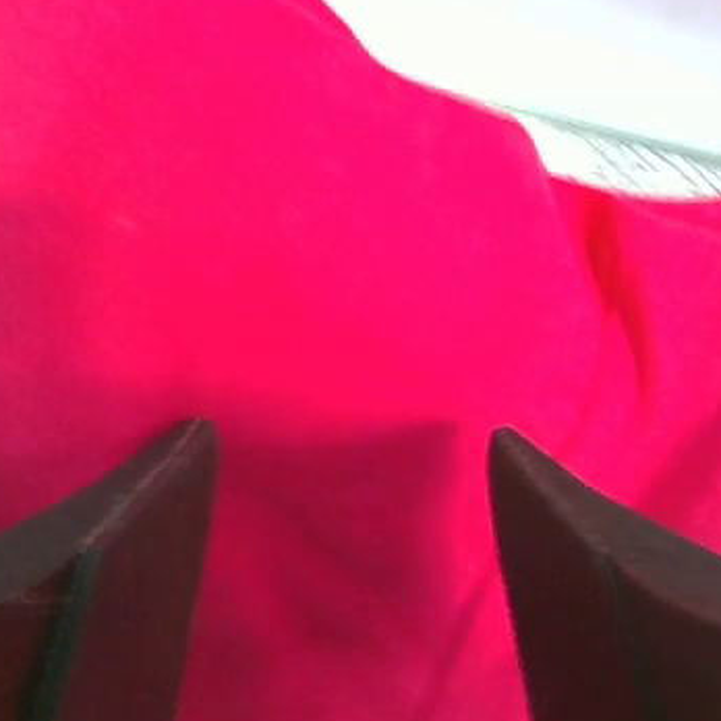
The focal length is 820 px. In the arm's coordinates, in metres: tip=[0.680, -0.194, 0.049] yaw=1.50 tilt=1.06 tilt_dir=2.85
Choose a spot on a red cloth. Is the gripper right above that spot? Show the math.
Red cloth: pixel (117, 197)
Where the gripper would land: (324, 444)
Offset right in the image ≈ -0.041 m
Offset up in the image ≈ 0.043 m
Image right, in the arm's axes = (cos(yaw), sin(yaw)) = (cos(1.50), sin(1.50)) = (0.071, 0.997)
Image up, in the arm's axes = (-sin(yaw), cos(yaw)) = (-0.997, 0.071)
Move = offset right * image right + offset up * image up = -0.041 * (0.071, 0.997) + 0.043 * (-0.997, 0.071) = (-0.046, -0.038) m
Target = tip + move = (0.680, -0.194) + (-0.046, -0.038) = (0.634, -0.232) m
Distance to move = sqrt((-0.046)^2 + (-0.038)^2) = 0.060 m
Lined up (within 0.02 m)? 0.060 >= 0.02, so no
